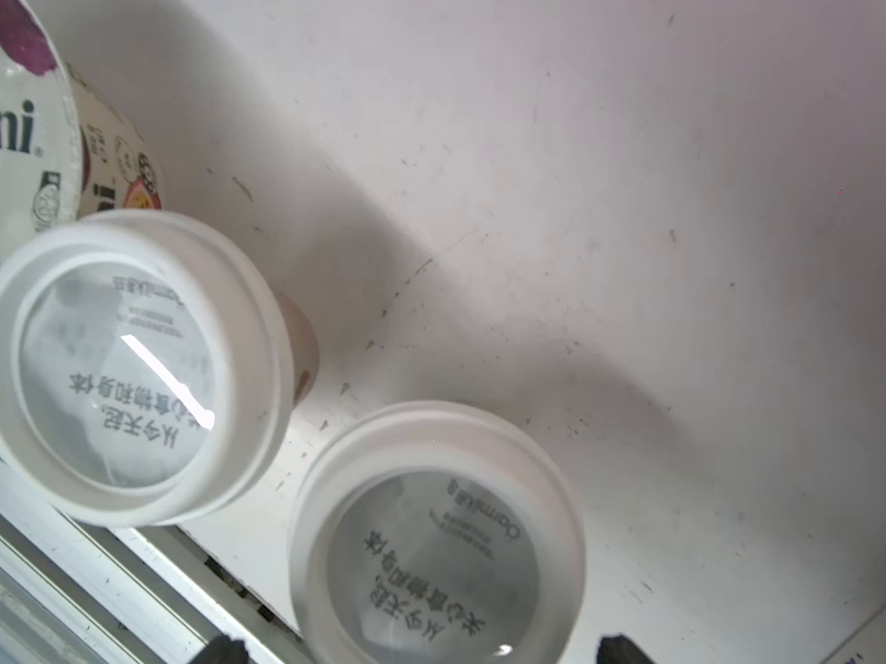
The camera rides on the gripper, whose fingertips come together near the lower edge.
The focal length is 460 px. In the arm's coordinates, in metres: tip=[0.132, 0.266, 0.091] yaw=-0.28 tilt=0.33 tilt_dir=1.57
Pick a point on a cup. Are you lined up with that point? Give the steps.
Cup: at (438, 561)
Where the gripper would land: (414, 617)
Error right in the picture ≈ 0.007 m
Error up in the picture ≈ 0.013 m
Picture right, in the arm's axes = (cos(yaw), sin(yaw)) = (cos(-0.28), sin(-0.28)) = (0.961, -0.276)
Picture up, in the arm's axes = (-sin(yaw), cos(yaw)) = (0.276, 0.961)
Move = error right × picture right + error up × picture up = 0.007 × (0.961, -0.276) + 0.013 × (0.276, 0.961) = (0.010, 0.011) m
Goal = tip + move = (0.132, 0.266) + (0.010, 0.011) = (0.142, 0.277) m
Distance to move = √(0.010² + 0.011²) = 0.015 m
Lined up (within 0.02 m)? 0.015 < 0.02, so yes
